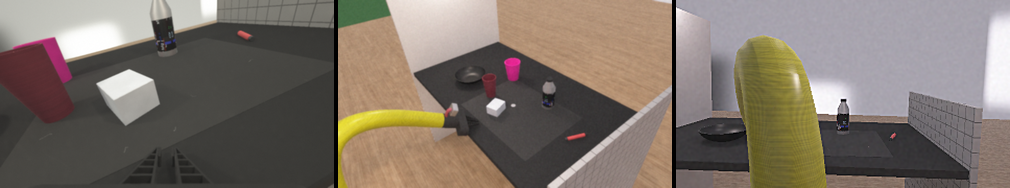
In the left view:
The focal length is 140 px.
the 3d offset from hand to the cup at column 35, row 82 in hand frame left 183 mm, up 65 mm, forward 69 mm
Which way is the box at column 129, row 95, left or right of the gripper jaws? left
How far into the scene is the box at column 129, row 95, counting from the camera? approx. 183 mm
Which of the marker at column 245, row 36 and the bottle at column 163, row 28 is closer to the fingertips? the bottle
